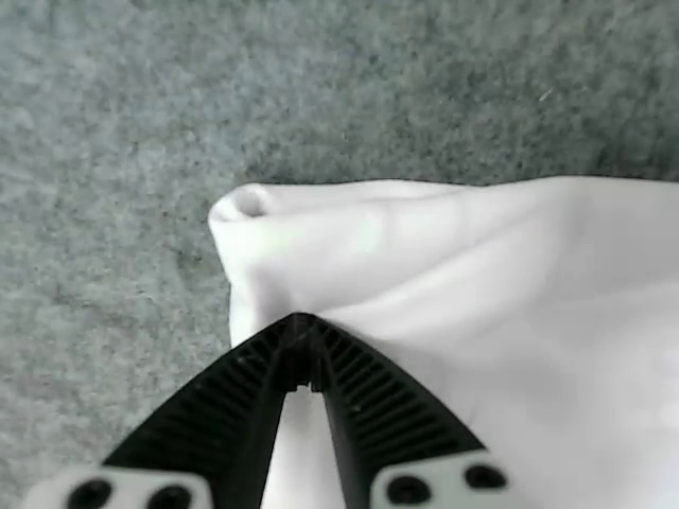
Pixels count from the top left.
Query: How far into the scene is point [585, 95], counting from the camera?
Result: As far as I can tell, point [585, 95] is 9.6 centimeters from the camera.
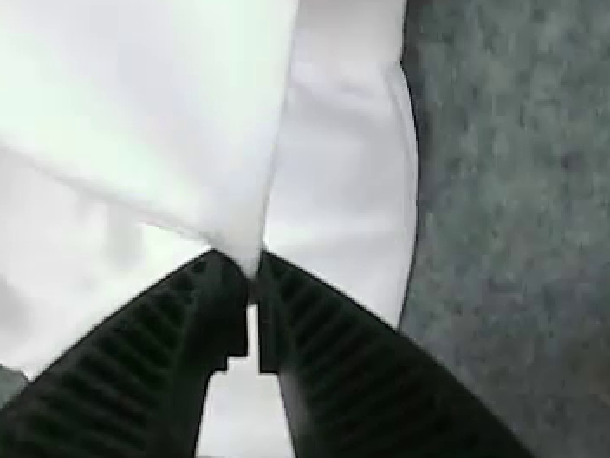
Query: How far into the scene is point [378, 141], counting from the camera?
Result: As far as I can tell, point [378, 141] is 22.2 centimeters from the camera.
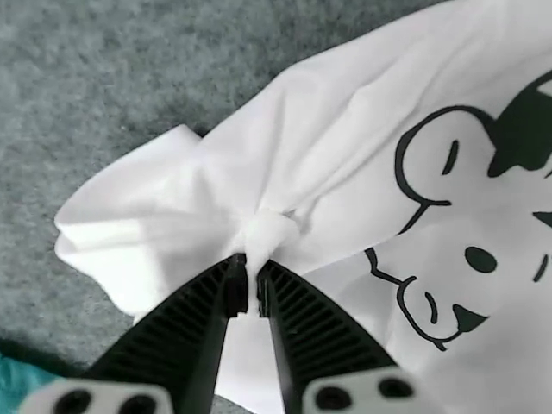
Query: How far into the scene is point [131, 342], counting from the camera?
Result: As far as I can tell, point [131, 342] is 8.9 centimeters from the camera.
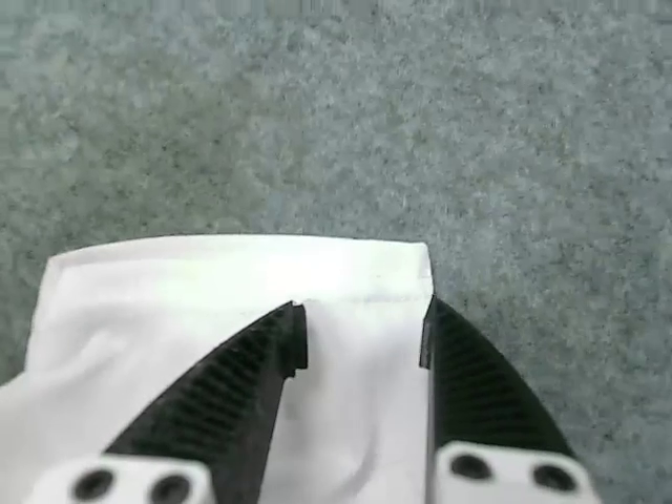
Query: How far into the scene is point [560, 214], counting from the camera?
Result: As far as I can tell, point [560, 214] is 14.9 centimeters from the camera.
